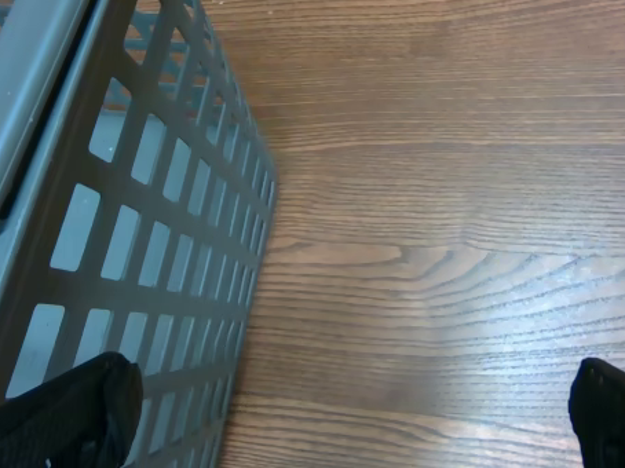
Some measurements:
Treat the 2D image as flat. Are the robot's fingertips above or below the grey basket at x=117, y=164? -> In the 2D image, the robot's fingertips are below the grey basket at x=117, y=164.
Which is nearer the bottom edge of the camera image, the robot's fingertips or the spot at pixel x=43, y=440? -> The spot at pixel x=43, y=440 is nearer the bottom of the camera image than the robot's fingertips.
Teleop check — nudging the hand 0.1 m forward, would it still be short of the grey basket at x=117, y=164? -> No.
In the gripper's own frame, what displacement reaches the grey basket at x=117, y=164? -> Go 2.9 in to the left, 1.0 in up and 2.7 in forward.
